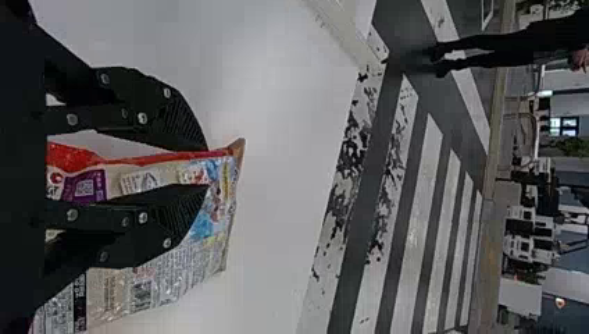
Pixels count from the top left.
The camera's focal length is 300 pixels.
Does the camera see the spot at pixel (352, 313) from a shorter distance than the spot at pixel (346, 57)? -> no
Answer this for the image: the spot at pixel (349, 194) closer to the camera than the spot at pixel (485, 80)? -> yes
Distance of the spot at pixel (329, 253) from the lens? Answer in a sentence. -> It's about 6.2 ft away.
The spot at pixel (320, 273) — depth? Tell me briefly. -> 6.0 ft.
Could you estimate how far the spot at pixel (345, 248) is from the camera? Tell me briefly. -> 6.6 ft.
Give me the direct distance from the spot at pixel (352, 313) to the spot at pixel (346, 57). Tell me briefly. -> ~6.6 ft
